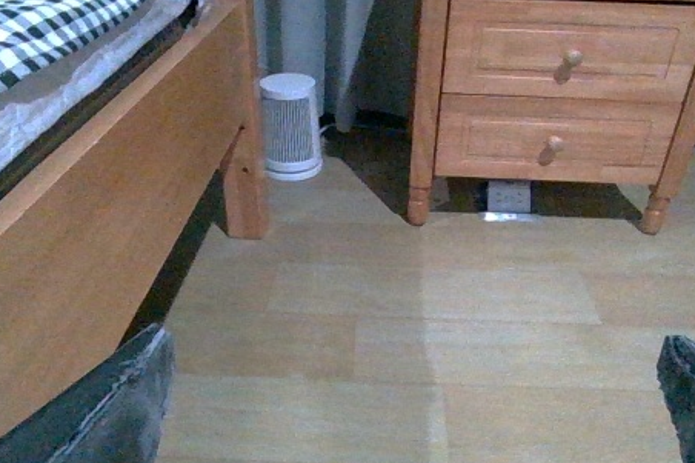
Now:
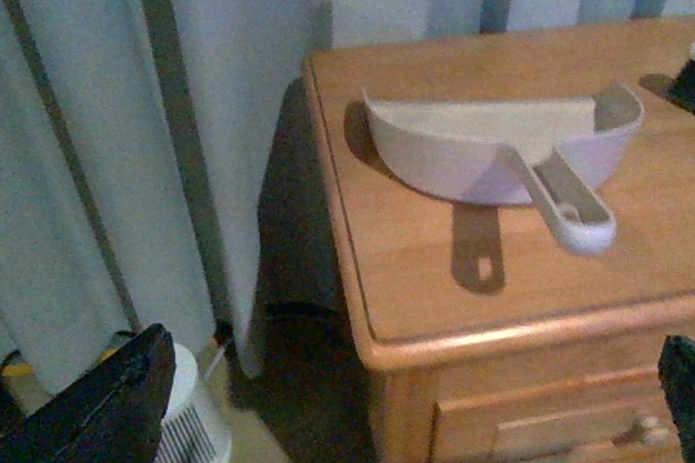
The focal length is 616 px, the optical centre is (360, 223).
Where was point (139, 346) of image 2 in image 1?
on the gripper
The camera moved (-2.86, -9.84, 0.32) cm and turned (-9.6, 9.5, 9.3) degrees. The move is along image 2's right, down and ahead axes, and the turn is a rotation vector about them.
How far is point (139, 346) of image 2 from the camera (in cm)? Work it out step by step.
In image 1: it moves with the camera, so can't triangulate
Estimated depth ~ 9.4 cm
